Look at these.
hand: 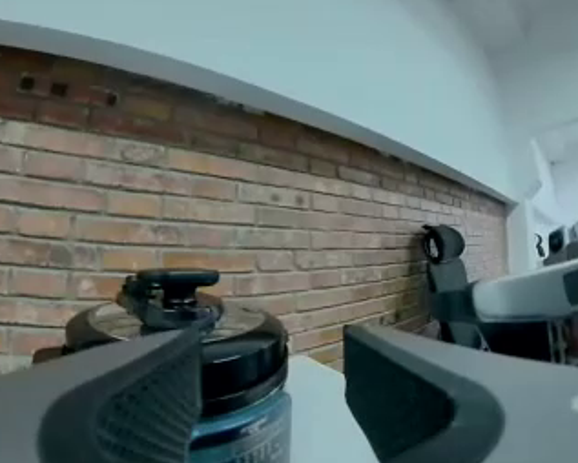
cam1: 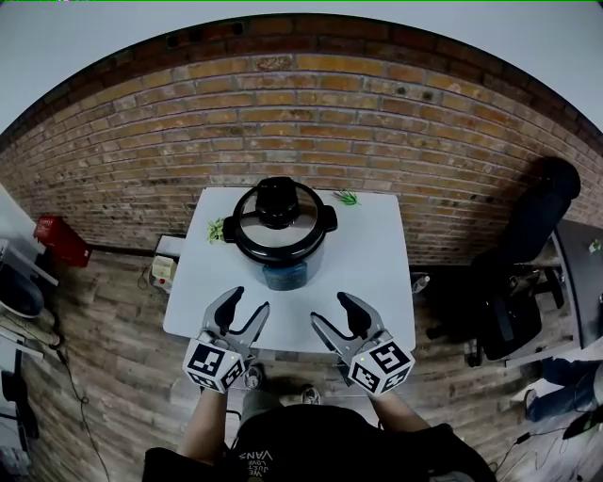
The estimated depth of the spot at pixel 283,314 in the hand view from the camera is 74.1 centimeters.
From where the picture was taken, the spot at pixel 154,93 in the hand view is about 55.5 centimeters away.
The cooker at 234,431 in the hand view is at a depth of 19.2 centimeters.
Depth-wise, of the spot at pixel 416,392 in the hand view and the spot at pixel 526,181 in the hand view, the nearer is the spot at pixel 416,392 in the hand view.
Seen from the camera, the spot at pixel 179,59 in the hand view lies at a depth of 45.9 centimeters.
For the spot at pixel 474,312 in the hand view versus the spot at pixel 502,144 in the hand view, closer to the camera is the spot at pixel 474,312 in the hand view.
